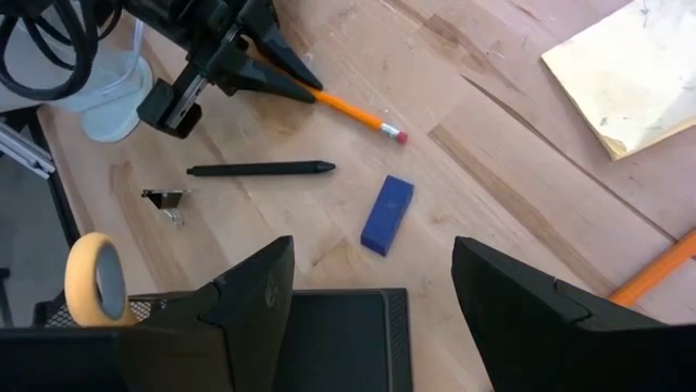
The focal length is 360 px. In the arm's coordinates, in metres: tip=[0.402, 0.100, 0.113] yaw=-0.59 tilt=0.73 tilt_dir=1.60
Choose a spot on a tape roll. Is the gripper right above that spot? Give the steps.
Tape roll: pixel (97, 277)
Going straight down, the gripper lands at: (455, 262)
Offset right in the picture ≈ -0.118 m
Offset up in the picture ≈ -0.009 m
Picture right, in the arm's axes = (cos(yaw), sin(yaw)) = (cos(-0.59), sin(-0.59)) = (0.831, -0.556)
Picture up, in the arm's axes = (-sin(yaw), cos(yaw)) = (0.556, 0.831)
Move = offset right * picture right + offset up * picture up = -0.118 * (0.831, -0.556) + (-0.009) * (0.556, 0.831) = (-0.103, 0.058) m
Target = tip + move = (0.402, 0.100) + (-0.103, 0.058) = (0.299, 0.158) m
Length of the move = sqrt((-0.103)^2 + 0.058^2) = 0.118 m
Lined up (within 0.02 m)? 0.118 >= 0.02, so no
